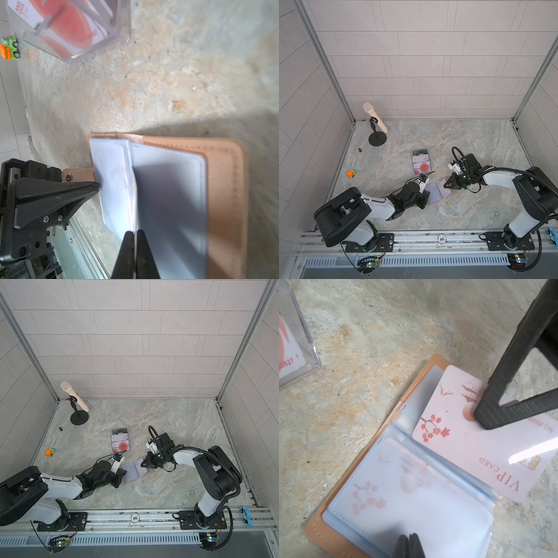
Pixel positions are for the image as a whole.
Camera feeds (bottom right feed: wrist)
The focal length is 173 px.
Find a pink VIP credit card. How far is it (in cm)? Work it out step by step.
Location: (490, 445)
Edge pixels: (431, 396), (545, 467)
Apparent size = √((545 − 431)² + (467 − 396)²) = 134 px
Physical size ≈ 8.5 cm
Depth = focal length × physical size / apparent size = 173 × 8.5 / 134 = 11.0 cm
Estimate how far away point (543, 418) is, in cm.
10.8
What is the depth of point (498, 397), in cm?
10.9
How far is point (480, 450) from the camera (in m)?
0.113
